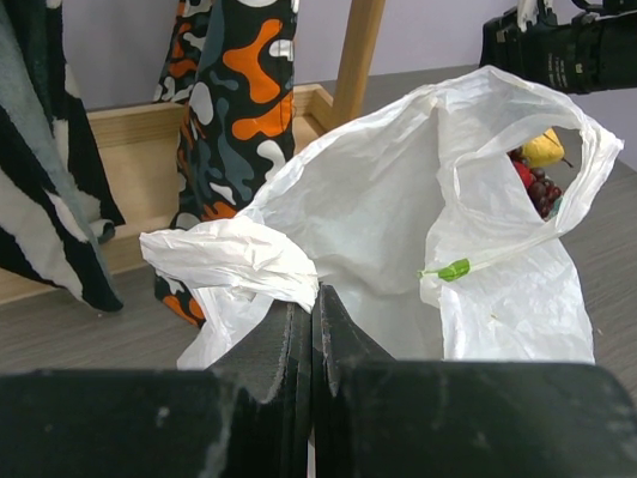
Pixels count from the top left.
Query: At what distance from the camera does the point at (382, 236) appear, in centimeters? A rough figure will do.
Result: It's roughly 38 cm from the lens.
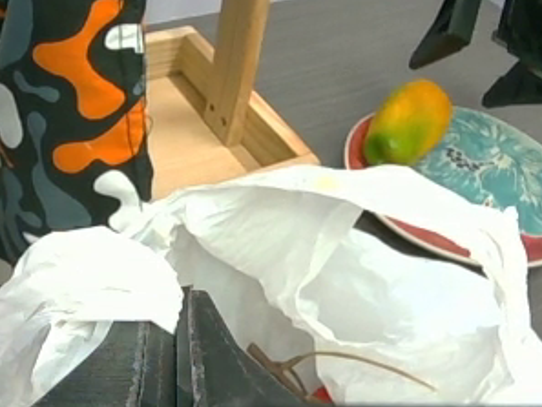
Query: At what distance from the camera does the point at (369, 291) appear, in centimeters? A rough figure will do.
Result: It's roughly 37 cm from the lens.
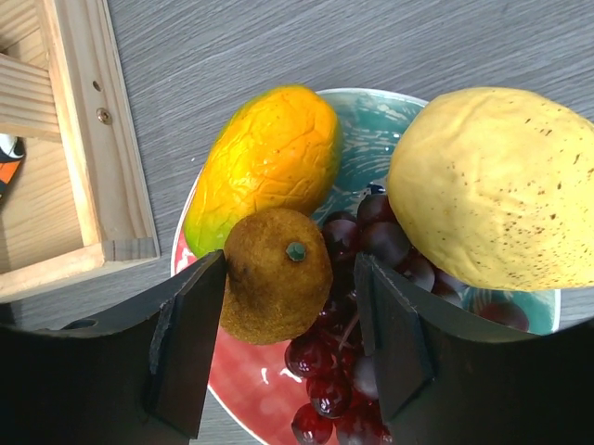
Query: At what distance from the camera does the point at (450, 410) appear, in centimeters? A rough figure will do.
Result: It's roughly 7 cm from the lens.
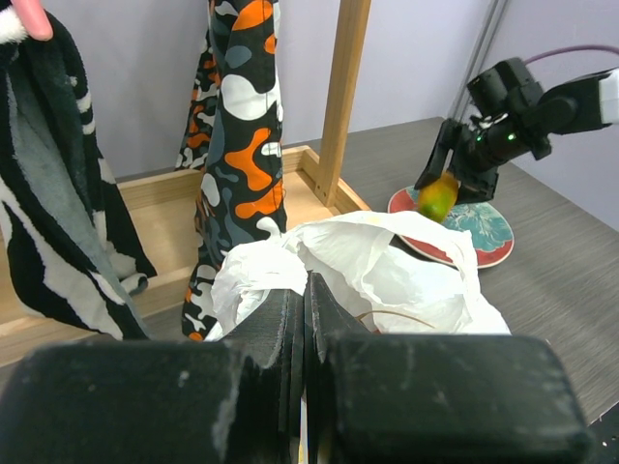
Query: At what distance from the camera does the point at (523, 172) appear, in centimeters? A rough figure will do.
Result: It's roughly 85 cm from the lens.
